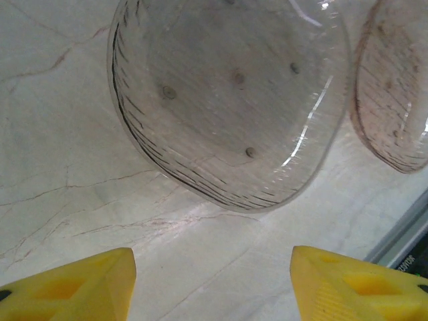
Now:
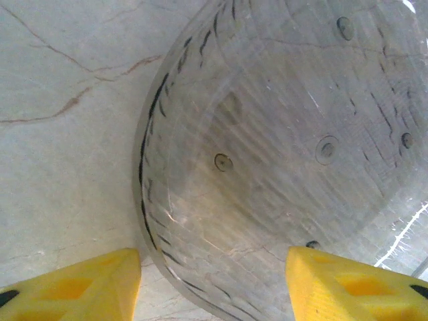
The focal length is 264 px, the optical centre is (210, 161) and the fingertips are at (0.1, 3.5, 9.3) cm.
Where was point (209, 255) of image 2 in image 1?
[178, 160]
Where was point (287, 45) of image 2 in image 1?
[192, 9]
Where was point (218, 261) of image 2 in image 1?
[185, 165]
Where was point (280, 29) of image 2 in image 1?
out of view
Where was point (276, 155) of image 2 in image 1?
[205, 85]
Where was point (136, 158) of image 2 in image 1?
[110, 90]
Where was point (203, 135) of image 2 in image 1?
[151, 73]
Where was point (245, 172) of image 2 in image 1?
[187, 99]
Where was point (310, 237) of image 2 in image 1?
[246, 145]
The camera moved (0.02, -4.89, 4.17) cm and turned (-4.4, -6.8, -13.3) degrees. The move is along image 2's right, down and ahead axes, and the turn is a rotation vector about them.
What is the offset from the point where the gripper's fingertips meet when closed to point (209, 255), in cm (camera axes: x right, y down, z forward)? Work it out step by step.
In image 1: (178, 160)
Lens distortion: small
Without the rotation = (178, 160) rotated by (4.4, 6.8, 13.3) degrees = (213, 136)
Disparity in y = 136 - 255 = -119 px
Pixels from centre = 136 - 161 = -25 px
Depth = (focal length * move down - pixels from centre * move ahead) / disparity = (264 * (-4.89) - (-25) * 4.17) / (-119) = (-1290.96 - (-104.25)) / (-119) = -1186.71 / (-119) = 10.0 cm
Right of the camera = (x - centre x) * depth / focal length = (209 - 210) * 10.0 / 264 = 0.0 cm
Down from the camera = (y - centre y) * depth / focal length = (255 - 161) * 10.0 / 264 = 3.6 cm
From the fingertips = (right, down, depth) - fingertips = (0.0, 3.6, 10.0) - (0.1, 3.5, 9.3) = (-0.1, 0.1, 0.7) cm
Between the fingers? maybe
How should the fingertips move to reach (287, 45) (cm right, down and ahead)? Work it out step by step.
In image 1: (192, 9)
Lens distortion: small
Without the rotation = (192, 9) rotated by (4.4, 6.8, 13.3) degrees = (263, -17)
Disparity in y = -17 - 45 = -62 px
Pixels from centre = -17 - 161 = -178 px
Depth = (focal length * move down - pixels from centre * move ahead) / disparity = (264 * (-4.89) - (-178) * 4.17) / (-62) = (-1290.96 - (-742.26)) / (-62) = -548.7 / (-62) = 8.9 cm
Right of the camera = (x - centre x) * depth / focal length = (287 - 210) * 8.9 / 264 = 2.6 cm
Down from the camera = (y - centre y) * depth / focal length = (45 - 161) * 8.9 / 264 = -3.9 cm
From the fingertips = (right, down, depth) - fingertips = (2.6, -3.9, 8.9) - (0.1, 3.5, 9.3) = (2.5, -7.4, -0.4) cm
Between the fingers? no
